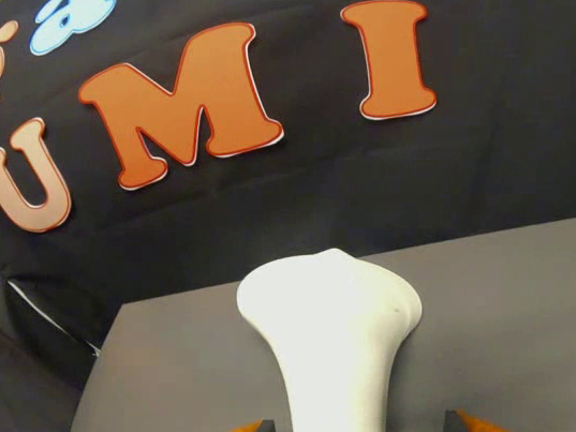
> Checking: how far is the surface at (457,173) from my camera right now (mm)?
The camera is 816 millimeters from the surface at (457,173).
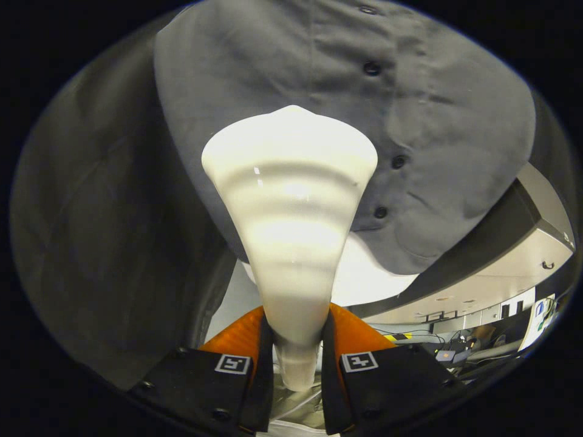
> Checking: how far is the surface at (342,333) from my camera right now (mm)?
The camera is 94 millimeters from the surface at (342,333).
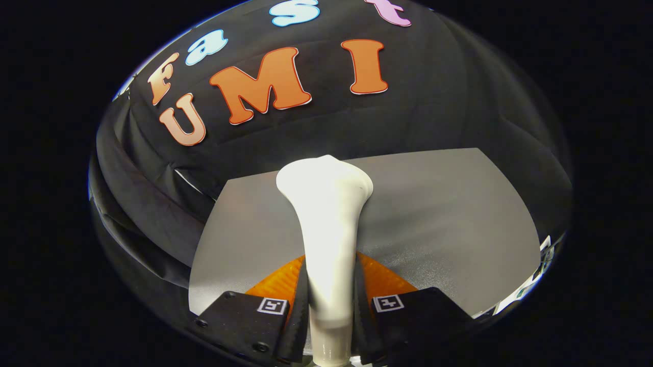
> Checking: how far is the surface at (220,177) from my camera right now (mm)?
The camera is 815 millimeters from the surface at (220,177).
